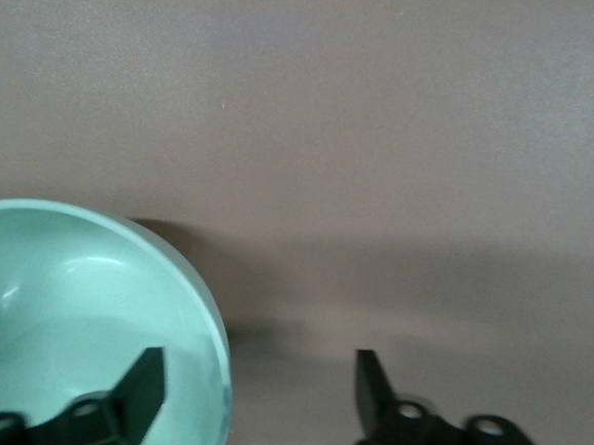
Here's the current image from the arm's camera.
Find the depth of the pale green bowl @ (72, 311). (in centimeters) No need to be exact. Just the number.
18
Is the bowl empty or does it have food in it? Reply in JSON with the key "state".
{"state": "empty"}
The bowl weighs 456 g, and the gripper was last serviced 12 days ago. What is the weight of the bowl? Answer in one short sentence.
The bowl weighs 456 g.
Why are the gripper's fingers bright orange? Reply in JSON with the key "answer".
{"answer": "The gripper's fingers are not orange; they are black."}
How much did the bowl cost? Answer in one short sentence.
The photo doesn't show what the bowl cost, so I can't tell.
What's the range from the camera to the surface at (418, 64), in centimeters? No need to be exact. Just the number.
17
